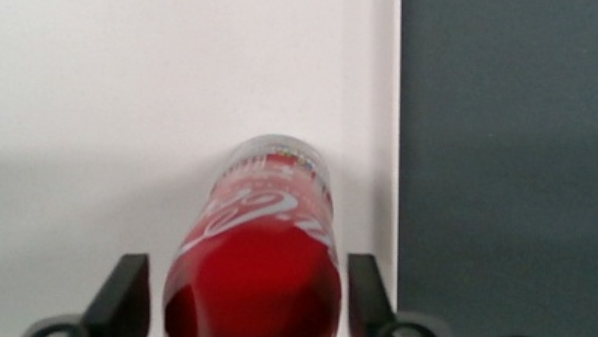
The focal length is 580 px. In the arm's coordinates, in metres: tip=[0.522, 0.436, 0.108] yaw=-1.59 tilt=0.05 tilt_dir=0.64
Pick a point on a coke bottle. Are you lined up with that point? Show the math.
Coke bottle: at (248, 284)
Spot straight below the gripper: (241, 282)
Offset right in the picture ~ 0.003 m
Offset up in the picture ~ 0.002 m
Picture right, in the arm's axes = (cos(yaw), sin(yaw)) = (cos(-1.59), sin(-1.59)) = (-0.019, -1.000)
Picture up, in the arm's axes = (-sin(yaw), cos(yaw)) = (1.000, -0.019)
Move = offset right * picture right + offset up * picture up = 0.003 * (-0.019, -1.000) + 0.002 * (1.000, -0.019) = (0.002, -0.003) m
Goal = tip + move = (0.522, 0.436) + (0.002, -0.003) = (0.524, 0.433) m
Length of the move = sqrt(0.002**2 + (-0.003)**2) = 0.004 m
Lined up (within 0.02 m)? 0.004 < 0.02, so yes
